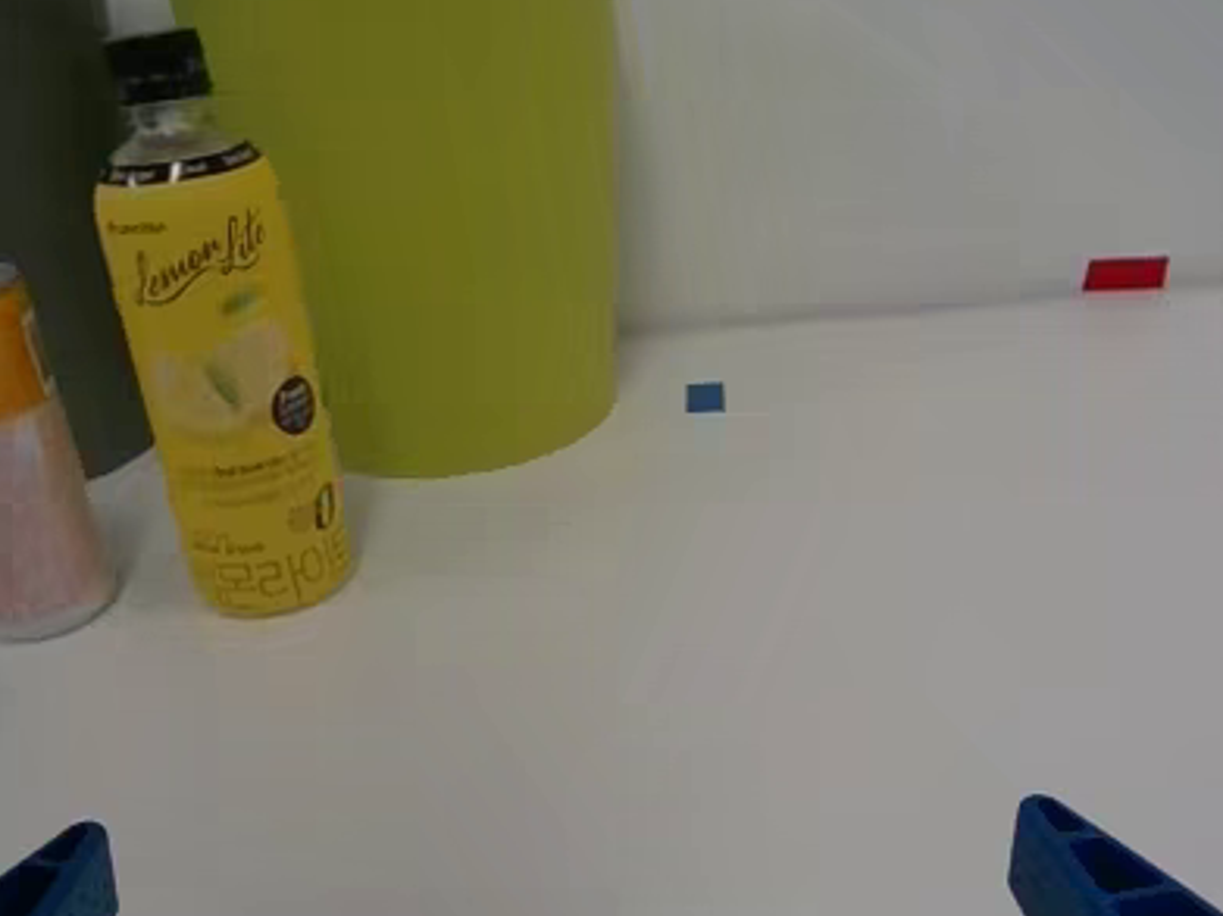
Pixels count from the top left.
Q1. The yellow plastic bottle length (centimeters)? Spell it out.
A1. twenty centimetres

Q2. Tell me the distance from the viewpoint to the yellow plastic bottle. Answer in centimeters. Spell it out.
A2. forty centimetres

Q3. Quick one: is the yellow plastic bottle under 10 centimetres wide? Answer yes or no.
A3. yes

